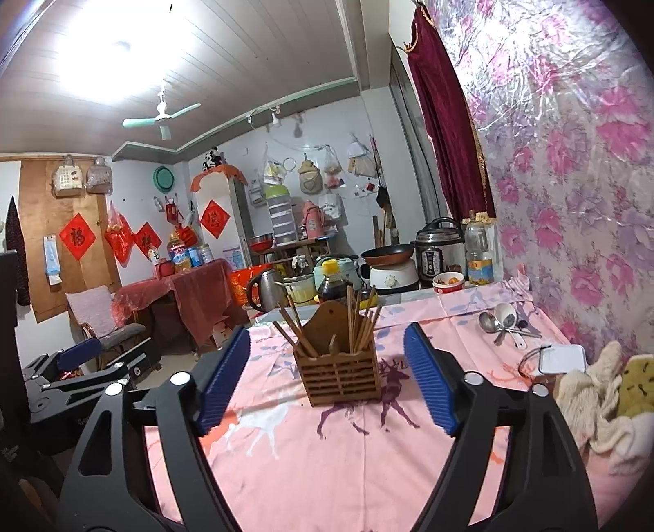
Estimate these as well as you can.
sensor-to-point x=327, y=405 distance - 43.5 cm.
sensor-to-point x=115, y=330 distance - 150.1 cm.
sensor-to-point x=133, y=341 distance - 152.6 cm.
sensor-to-point x=364, y=84 distance - 205.4 cm.
